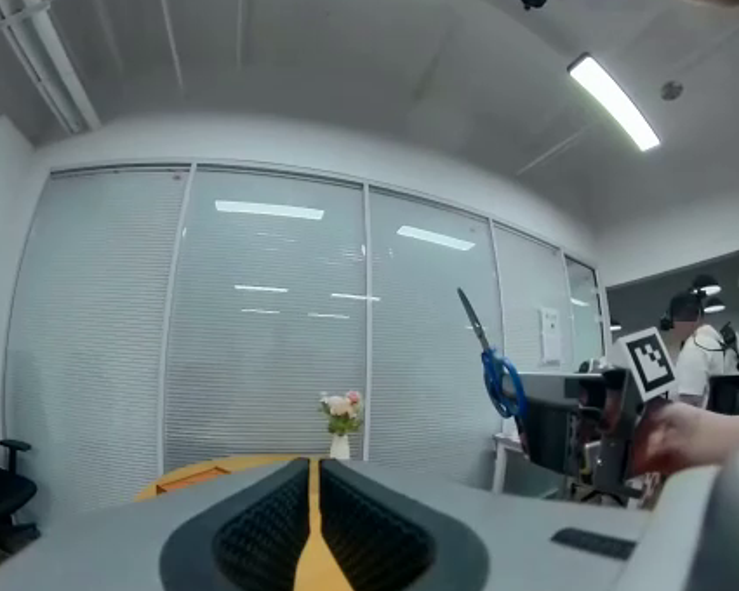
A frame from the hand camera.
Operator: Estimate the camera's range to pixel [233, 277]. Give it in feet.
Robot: 4.2
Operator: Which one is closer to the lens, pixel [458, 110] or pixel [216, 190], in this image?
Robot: pixel [216, 190]
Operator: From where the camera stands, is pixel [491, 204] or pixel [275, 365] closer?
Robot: pixel [275, 365]
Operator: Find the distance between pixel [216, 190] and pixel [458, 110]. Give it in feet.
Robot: 8.0
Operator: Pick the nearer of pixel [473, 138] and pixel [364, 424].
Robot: pixel [364, 424]
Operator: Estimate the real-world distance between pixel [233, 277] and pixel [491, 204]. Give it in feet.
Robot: 7.1
